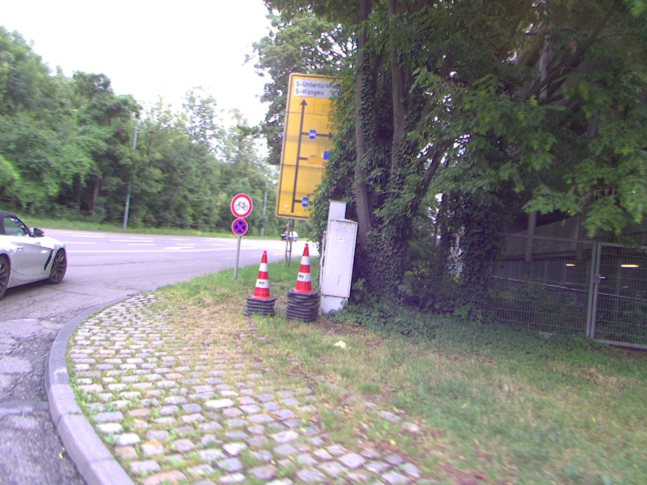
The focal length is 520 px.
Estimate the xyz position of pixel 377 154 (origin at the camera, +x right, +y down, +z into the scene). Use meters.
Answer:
(1.12, -1.74, 10.54)

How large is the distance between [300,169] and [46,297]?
12544mm

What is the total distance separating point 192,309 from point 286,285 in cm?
520

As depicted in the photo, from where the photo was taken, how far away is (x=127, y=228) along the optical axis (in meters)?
41.3

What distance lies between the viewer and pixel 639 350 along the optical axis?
31.1 ft

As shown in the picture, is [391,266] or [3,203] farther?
[3,203]

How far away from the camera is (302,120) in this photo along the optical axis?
19992 mm

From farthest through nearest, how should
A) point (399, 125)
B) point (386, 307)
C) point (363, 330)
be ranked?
1. point (399, 125)
2. point (386, 307)
3. point (363, 330)

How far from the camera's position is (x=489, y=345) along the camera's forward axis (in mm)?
8151

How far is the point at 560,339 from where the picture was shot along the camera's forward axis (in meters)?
9.25

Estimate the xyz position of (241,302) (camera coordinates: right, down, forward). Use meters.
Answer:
(-1.46, 1.04, 9.30)

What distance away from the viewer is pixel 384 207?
36.4 ft

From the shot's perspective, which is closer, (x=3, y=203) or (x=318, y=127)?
(x=318, y=127)

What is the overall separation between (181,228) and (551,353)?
4759cm

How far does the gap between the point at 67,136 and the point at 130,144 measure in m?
5.21

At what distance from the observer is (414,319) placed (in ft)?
29.4

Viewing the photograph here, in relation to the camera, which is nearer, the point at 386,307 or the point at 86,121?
the point at 386,307

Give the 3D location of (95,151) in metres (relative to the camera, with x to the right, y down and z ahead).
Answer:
(-16.93, -6.51, 38.58)

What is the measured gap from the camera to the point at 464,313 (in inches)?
374

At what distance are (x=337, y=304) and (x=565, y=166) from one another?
443 cm

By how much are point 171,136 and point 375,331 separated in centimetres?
3950

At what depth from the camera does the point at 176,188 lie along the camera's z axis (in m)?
50.6

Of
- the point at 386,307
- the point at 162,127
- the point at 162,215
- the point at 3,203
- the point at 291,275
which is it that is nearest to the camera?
the point at 386,307
